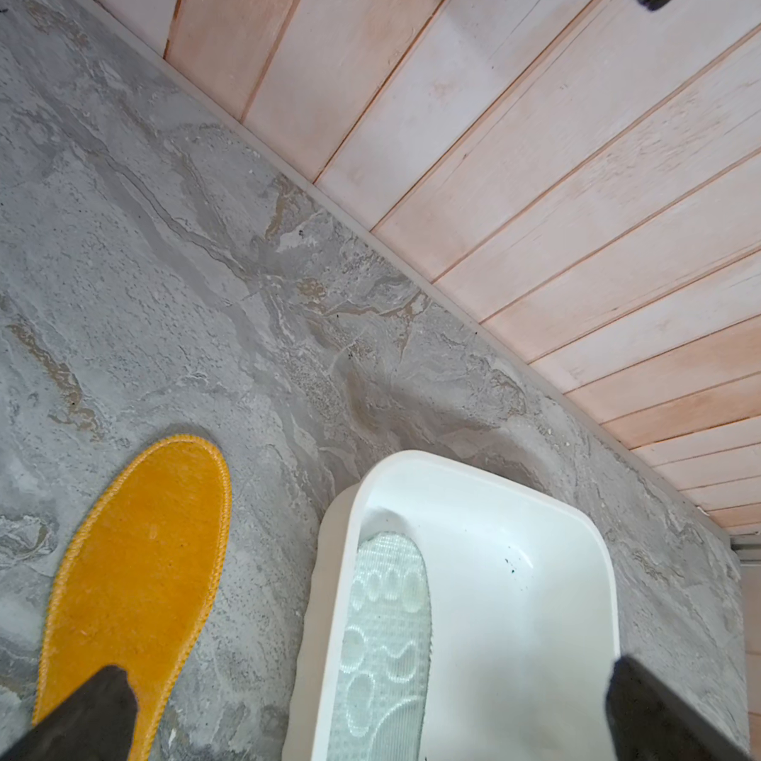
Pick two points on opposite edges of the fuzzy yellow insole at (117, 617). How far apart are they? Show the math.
Physical size: about 7.4 cm
Endpoints: (51, 594), (193, 645)
Size in pixels = sqrt((193 - 51)^2 + (645 - 594)^2) = 151 px
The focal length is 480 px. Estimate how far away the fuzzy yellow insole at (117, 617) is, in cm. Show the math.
Distance from the camera = focal length * physical size / size in pixels = 480 * 7.4 / 151 = 23.5 cm
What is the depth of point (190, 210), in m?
0.324
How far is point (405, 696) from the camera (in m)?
0.312
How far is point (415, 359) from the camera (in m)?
0.403
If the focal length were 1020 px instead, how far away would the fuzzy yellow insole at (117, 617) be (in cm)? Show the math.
Distance from the camera = focal length * physical size / size in pixels = 1020 * 7.4 / 151 = 50.0 cm
